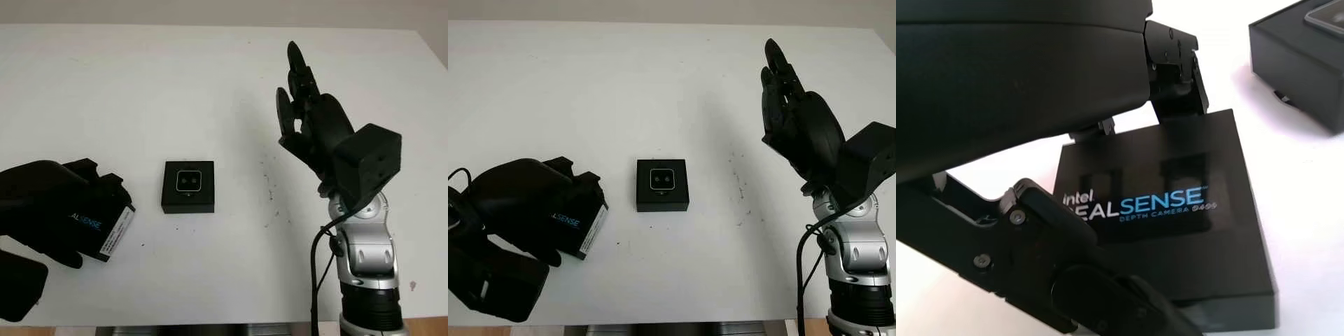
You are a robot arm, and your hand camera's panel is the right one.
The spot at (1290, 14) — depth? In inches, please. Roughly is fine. 8 in
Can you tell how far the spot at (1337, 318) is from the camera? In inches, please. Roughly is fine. 5 in
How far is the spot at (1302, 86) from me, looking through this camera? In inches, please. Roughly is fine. 7 in
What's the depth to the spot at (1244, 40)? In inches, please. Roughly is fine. 11 in
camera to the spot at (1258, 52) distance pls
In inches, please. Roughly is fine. 9 in
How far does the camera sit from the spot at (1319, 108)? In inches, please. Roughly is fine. 7 in
